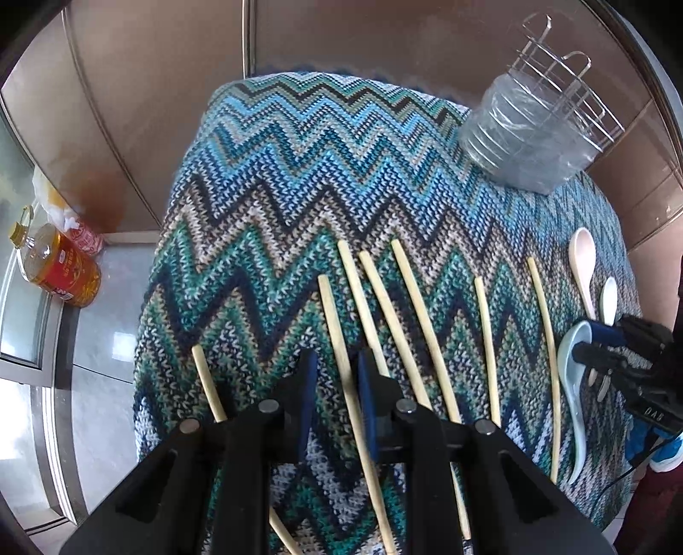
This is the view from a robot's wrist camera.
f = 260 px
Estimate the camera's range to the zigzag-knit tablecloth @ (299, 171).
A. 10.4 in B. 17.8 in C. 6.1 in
C.
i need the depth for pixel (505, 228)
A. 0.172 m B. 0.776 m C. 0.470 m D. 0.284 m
A.
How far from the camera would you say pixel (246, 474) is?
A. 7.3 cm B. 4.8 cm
B.
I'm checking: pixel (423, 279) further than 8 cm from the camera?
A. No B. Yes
B.
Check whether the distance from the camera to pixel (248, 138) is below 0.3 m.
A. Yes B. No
A.
